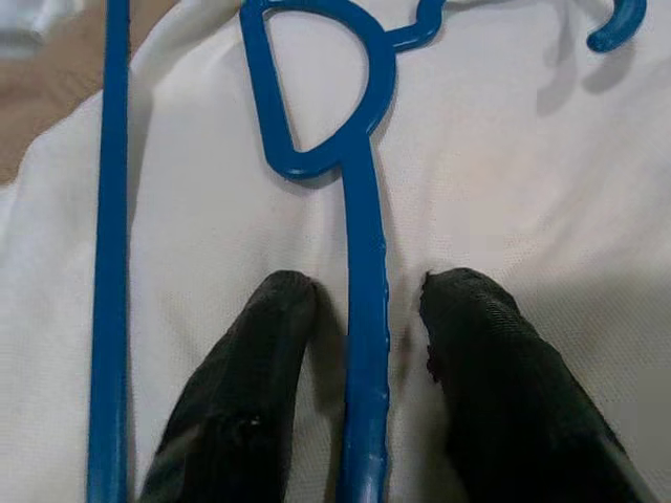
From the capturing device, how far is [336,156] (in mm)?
114

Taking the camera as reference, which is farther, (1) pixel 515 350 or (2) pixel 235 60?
(2) pixel 235 60

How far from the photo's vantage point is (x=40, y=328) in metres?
0.10

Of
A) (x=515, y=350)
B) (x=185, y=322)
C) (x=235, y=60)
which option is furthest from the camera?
(x=235, y=60)

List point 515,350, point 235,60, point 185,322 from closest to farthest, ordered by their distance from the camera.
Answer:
point 515,350 → point 185,322 → point 235,60

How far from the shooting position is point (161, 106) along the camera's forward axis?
138 millimetres

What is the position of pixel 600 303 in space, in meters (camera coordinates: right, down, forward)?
(0.060, 0.013, 0.096)

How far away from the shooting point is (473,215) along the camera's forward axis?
111 mm

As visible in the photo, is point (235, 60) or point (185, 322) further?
point (235, 60)

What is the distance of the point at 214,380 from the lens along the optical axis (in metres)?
0.07

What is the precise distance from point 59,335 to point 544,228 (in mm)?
122

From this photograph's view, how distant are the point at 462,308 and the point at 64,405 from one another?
90 millimetres

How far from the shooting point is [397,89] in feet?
0.42

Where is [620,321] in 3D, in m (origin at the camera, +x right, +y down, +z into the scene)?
(0.063, 0.017, 0.094)

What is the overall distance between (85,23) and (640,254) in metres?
0.19

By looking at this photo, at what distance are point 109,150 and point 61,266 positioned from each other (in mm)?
36

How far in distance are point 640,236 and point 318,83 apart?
0.320 feet

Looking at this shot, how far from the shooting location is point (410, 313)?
103mm

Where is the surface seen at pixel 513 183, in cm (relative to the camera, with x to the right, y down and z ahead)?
(4.8, -1.7, 11.3)

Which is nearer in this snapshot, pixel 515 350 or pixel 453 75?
pixel 515 350

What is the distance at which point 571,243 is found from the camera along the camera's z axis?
0.10 metres

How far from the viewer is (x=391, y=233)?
110 millimetres

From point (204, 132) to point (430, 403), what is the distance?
10.0 cm
